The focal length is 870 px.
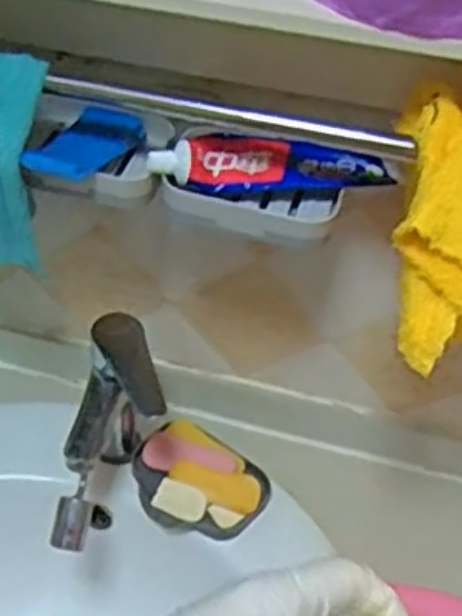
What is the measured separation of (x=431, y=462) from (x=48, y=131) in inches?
18.22

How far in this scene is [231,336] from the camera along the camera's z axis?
2.742 ft

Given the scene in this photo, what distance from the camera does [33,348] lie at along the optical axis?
0.889 metres

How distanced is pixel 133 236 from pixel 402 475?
13.58 inches

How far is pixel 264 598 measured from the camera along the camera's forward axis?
0.336m

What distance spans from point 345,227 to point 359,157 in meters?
0.094

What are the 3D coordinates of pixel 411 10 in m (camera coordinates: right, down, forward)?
(0.101, -0.167, 0.487)

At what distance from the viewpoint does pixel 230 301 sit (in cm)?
80.7

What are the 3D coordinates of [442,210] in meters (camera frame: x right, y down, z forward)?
(0.123, -0.058, 0.517)

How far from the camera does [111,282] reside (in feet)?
2.722

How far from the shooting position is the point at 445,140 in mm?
534

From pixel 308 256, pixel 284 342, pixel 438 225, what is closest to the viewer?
pixel 438 225

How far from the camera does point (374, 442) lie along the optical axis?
860 mm

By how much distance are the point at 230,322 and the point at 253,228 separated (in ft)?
0.733

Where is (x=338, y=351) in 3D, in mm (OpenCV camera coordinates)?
(97, 40, 810)

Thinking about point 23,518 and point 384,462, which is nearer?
point 23,518

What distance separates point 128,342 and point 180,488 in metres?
0.147

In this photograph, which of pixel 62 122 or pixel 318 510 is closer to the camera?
pixel 62 122

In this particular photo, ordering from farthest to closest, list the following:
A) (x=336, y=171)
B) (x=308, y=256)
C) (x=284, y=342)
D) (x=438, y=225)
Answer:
(x=284, y=342)
(x=308, y=256)
(x=336, y=171)
(x=438, y=225)

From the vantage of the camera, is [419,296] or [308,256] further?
[308,256]

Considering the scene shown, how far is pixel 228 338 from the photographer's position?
839mm

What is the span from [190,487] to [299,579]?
43.3 cm

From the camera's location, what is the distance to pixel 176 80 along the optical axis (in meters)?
0.667
